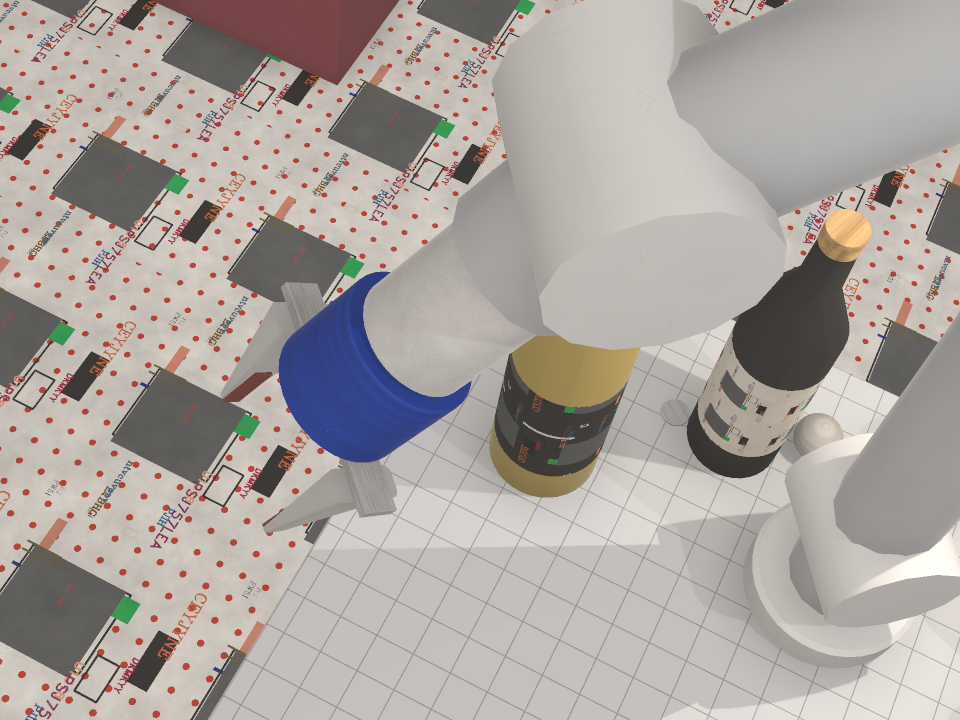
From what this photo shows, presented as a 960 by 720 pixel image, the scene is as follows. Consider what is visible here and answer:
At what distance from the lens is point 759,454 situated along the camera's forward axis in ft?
3.74

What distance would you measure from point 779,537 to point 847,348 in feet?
4.00

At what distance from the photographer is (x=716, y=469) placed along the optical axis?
3.842 feet

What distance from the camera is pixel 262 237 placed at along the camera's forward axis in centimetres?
226.9

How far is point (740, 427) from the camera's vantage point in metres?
1.10

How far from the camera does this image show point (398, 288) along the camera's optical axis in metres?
0.65

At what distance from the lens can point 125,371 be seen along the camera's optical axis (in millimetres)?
2131

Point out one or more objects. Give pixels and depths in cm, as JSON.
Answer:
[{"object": "coin", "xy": [675, 412], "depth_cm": 119.8}, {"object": "ball", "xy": [816, 432], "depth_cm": 116.0}]

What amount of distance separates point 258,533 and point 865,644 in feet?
3.67

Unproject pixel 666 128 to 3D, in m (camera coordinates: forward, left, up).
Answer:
(0.548, -0.070, 0.087)

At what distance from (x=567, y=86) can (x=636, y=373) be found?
0.67 m

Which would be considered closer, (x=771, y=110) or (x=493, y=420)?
(x=771, y=110)

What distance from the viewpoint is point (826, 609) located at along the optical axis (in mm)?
1007

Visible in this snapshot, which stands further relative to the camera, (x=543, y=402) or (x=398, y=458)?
(x=398, y=458)

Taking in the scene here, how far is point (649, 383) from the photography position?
1.21 m

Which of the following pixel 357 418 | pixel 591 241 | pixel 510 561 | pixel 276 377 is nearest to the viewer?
pixel 591 241

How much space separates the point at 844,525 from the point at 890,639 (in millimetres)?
145

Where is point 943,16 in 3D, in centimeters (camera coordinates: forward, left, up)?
(51.7, -16.5, 12.2)
